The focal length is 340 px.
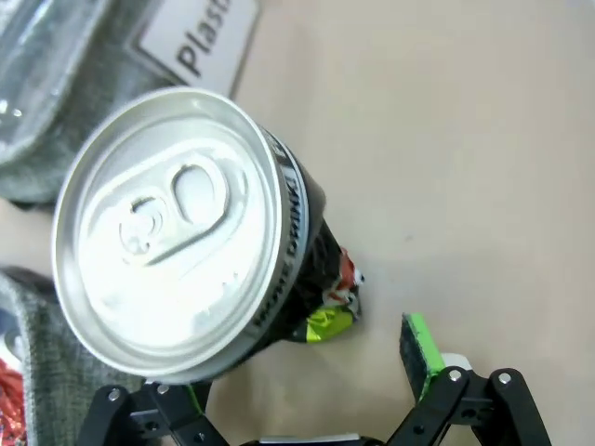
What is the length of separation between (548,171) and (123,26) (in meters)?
0.25

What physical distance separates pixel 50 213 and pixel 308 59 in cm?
23.6

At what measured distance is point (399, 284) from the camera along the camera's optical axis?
0.16 meters

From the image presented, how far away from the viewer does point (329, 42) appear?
217mm

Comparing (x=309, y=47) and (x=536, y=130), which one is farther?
(x=309, y=47)

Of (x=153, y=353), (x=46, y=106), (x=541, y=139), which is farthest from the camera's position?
(x=541, y=139)

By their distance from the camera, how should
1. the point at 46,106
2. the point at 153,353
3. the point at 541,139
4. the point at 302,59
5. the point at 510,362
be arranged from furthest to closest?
the point at 302,59
the point at 541,139
the point at 510,362
the point at 46,106
the point at 153,353

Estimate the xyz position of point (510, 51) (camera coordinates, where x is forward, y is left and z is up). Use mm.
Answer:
(187, -153, 128)

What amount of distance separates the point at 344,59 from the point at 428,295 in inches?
6.31

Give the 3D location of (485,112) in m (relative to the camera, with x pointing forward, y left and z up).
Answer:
(0.178, -0.115, 0.072)

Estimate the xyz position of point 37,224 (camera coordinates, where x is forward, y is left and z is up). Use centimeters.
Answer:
(23.1, 22.2, 0.5)

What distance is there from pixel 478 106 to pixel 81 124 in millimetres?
218

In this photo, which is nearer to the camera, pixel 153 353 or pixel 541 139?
pixel 153 353

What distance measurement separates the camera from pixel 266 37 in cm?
23.0

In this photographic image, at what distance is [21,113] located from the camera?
0.635ft

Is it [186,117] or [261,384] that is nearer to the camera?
[186,117]

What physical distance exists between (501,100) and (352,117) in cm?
9.9

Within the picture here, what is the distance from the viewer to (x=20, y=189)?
154mm

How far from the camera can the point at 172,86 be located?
0.17 metres

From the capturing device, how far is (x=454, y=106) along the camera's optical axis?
7.22 inches

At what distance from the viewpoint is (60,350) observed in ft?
0.36

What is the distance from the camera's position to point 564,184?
0.16 metres

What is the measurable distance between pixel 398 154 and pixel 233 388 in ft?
0.51
